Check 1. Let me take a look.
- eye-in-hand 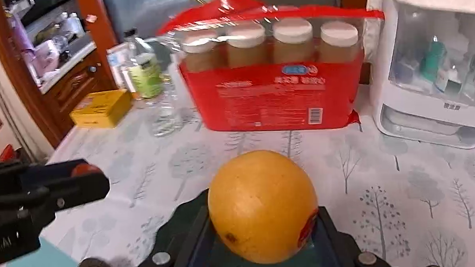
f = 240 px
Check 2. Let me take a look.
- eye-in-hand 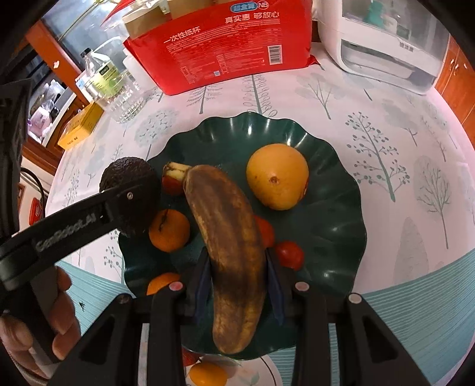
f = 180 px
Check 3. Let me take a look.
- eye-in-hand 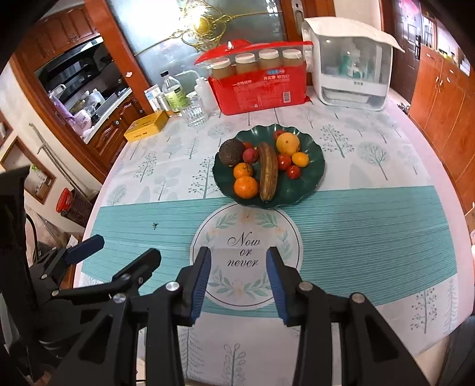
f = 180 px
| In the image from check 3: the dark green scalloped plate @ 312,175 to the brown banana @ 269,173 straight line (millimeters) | 91 |
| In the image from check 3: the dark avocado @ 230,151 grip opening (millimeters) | 61 |
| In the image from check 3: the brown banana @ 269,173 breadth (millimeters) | 35 |
